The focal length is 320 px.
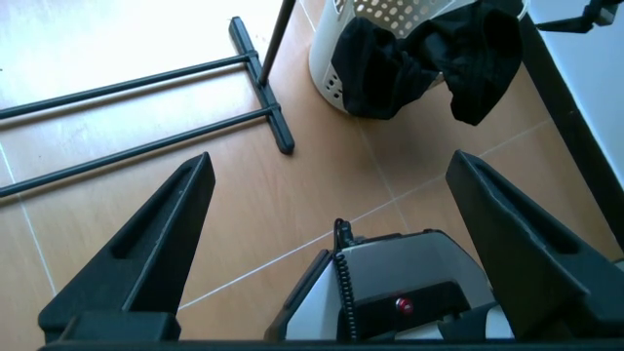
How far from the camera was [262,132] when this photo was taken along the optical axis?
2.795 feet

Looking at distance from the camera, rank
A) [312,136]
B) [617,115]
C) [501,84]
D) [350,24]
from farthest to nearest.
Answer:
[617,115] → [312,136] → [501,84] → [350,24]

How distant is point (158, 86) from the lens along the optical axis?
0.80 meters

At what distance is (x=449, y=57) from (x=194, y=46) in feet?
2.09

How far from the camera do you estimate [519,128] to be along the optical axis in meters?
1.13

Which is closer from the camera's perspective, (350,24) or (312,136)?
(350,24)

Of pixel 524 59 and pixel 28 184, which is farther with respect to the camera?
pixel 524 59

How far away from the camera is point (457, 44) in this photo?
684 millimetres

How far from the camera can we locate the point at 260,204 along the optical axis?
2.653ft

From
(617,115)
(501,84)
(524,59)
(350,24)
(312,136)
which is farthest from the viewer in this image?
(524,59)

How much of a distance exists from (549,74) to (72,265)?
5.172 ft

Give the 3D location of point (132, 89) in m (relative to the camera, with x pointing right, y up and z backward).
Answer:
(-0.425, 0.210, -0.773)

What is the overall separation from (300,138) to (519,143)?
0.80 meters

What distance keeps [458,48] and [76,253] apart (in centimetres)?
92.6

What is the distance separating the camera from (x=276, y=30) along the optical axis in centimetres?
63.8

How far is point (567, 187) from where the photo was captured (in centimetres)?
112.3

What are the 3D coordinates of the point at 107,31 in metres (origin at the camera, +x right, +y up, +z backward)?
(-0.498, 0.360, -0.793)

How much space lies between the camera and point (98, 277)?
0.13 meters

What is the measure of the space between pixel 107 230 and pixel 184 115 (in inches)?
12.56

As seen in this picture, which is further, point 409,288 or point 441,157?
point 441,157

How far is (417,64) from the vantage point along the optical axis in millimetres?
630

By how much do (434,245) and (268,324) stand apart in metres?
0.42

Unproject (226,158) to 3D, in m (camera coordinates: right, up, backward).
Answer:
(-0.204, 0.043, -0.810)
